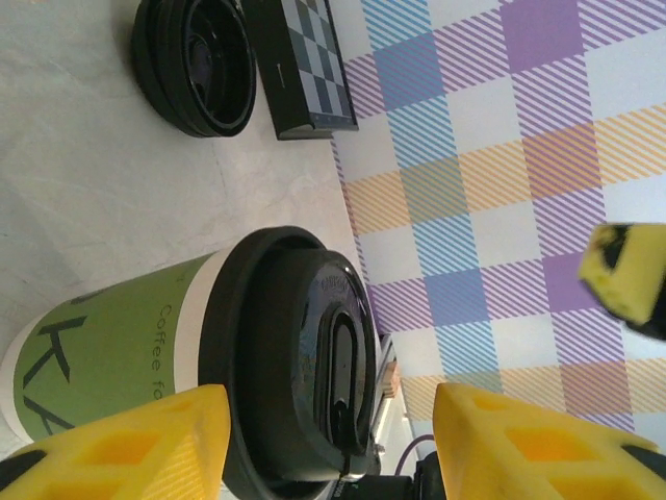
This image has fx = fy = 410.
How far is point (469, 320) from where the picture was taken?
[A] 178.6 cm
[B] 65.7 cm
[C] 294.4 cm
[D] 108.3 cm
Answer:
[B] 65.7 cm
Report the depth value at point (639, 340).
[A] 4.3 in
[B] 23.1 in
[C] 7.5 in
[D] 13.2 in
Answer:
[B] 23.1 in
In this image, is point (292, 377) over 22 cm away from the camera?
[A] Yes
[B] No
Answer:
[B] No
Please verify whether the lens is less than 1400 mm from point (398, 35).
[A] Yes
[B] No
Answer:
[A] Yes
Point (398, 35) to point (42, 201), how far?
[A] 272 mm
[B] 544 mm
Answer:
[B] 544 mm
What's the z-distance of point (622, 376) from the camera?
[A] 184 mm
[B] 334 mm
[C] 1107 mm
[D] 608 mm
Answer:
[D] 608 mm
